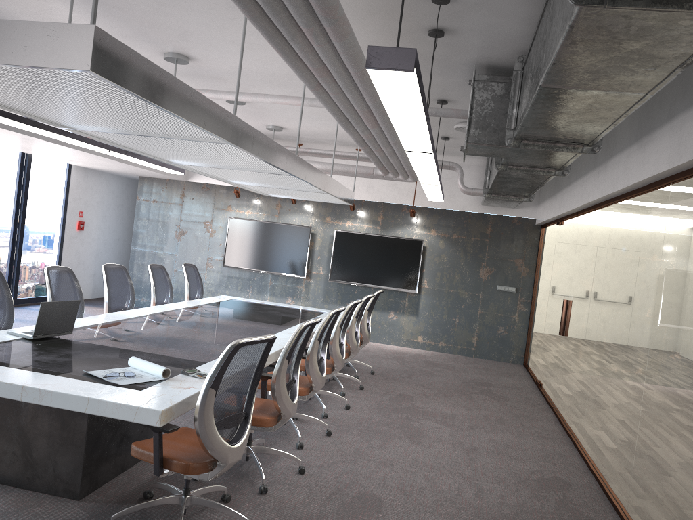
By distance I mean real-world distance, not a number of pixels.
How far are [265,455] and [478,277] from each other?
6.69 meters

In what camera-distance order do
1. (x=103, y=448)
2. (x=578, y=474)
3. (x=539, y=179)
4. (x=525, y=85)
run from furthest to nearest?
(x=539, y=179)
(x=578, y=474)
(x=525, y=85)
(x=103, y=448)

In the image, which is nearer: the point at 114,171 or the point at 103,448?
the point at 103,448

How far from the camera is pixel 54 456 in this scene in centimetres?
358

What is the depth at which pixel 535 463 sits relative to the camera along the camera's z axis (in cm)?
526

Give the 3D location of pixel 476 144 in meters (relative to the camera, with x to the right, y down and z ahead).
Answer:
(1.10, -0.98, 5.08)

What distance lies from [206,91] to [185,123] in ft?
10.3

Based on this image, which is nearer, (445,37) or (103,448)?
(103,448)

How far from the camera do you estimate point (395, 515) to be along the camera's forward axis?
389cm

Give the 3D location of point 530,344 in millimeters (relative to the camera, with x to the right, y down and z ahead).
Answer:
(3085, 1426, 10075)

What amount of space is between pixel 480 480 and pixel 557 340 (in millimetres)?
3496

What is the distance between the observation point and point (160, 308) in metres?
6.67

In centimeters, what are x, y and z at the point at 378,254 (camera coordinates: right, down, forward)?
(58, -10, 1074)

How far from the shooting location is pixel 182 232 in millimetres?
11548

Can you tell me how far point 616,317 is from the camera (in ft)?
16.8

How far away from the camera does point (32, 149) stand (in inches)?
354

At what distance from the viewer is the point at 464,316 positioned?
10.6m

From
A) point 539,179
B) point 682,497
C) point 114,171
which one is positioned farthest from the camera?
point 114,171

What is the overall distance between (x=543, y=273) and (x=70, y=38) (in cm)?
834

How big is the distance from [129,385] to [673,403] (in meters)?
3.25

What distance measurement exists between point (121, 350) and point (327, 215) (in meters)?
6.97

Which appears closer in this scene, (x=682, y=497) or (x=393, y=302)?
(x=682, y=497)

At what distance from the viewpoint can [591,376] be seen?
5724mm
